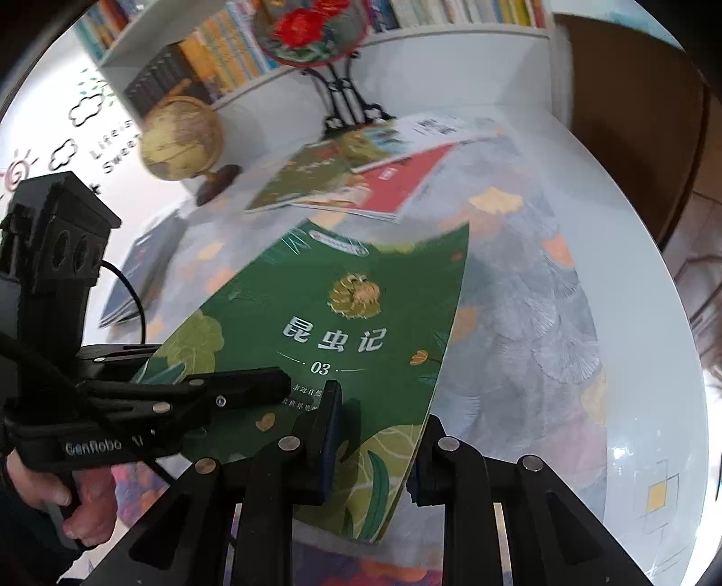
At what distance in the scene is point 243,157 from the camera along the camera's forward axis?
1.864 feet

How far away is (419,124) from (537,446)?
0.473m

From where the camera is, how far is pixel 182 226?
1.505 ft

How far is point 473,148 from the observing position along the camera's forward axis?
30.4 centimetres

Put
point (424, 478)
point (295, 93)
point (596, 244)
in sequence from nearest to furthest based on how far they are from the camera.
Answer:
point (424, 478), point (596, 244), point (295, 93)

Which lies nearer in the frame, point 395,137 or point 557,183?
point 557,183

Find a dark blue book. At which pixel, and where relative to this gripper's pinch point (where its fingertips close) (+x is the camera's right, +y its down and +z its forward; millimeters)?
(144,270), offset (-376, -120, 230)

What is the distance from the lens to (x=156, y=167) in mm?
377

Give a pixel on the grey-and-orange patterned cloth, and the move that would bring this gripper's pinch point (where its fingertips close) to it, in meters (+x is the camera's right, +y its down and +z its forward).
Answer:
(541,293), offset (0.136, -0.057, 0.055)

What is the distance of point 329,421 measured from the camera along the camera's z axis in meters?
0.092

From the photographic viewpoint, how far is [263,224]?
34.9 cm

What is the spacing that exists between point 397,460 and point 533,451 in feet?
0.353

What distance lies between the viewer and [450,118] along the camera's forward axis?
378 mm

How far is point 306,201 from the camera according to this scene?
33.6cm

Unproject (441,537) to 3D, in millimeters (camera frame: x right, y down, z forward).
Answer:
(47, 133, 125)

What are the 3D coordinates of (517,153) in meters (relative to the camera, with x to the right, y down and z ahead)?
(0.203, -0.222, 0.280)

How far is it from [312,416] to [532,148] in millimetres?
417

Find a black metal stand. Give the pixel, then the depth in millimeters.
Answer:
(347,103), 399 millimeters

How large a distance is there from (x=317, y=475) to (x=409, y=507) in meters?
0.110

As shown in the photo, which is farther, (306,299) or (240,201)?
(240,201)
